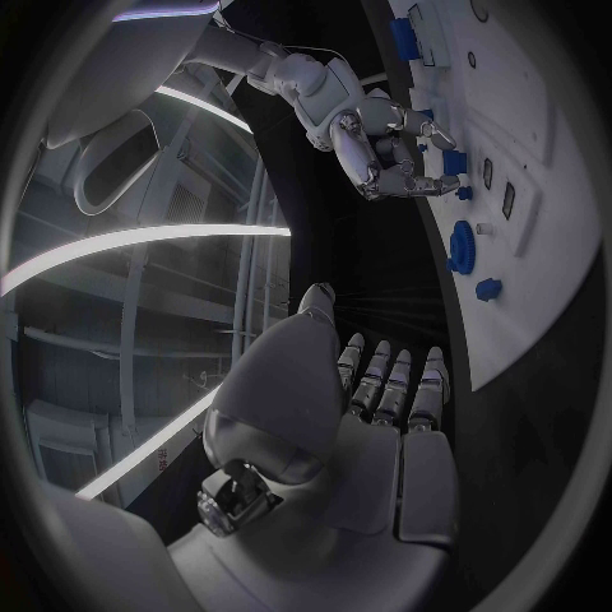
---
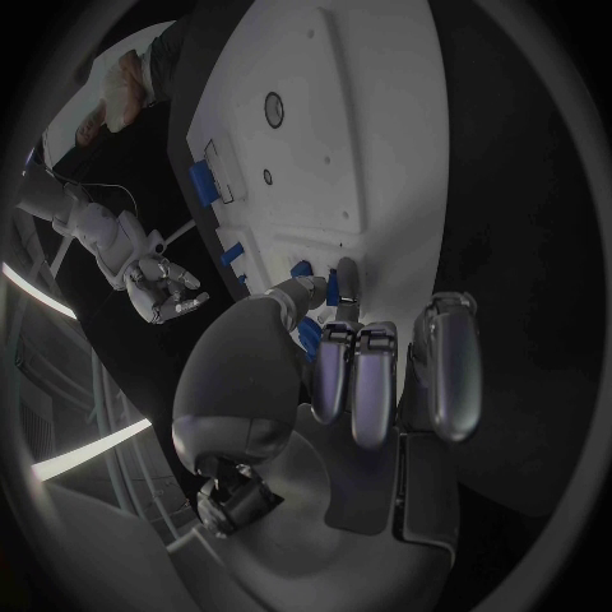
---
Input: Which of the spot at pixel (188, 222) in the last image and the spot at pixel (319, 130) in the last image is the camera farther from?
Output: the spot at pixel (188, 222) in the last image
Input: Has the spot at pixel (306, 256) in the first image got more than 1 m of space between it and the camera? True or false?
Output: true
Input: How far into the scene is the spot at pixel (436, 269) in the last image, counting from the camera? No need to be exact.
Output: 0.1 m
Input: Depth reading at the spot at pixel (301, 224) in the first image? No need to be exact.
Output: 1.7 m
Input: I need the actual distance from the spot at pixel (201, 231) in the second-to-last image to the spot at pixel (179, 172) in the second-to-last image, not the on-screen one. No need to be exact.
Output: 1.4 m
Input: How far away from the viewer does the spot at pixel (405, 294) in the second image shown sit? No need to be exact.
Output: 0.1 m
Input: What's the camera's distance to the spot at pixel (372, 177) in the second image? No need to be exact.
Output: 0.1 m
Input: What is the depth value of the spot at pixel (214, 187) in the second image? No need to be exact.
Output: 0.2 m
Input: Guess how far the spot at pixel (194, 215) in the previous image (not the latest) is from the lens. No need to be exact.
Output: 2.1 m
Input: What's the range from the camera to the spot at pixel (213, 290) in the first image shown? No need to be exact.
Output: 2.2 m
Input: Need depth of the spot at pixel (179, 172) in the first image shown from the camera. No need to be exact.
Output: 1.9 m
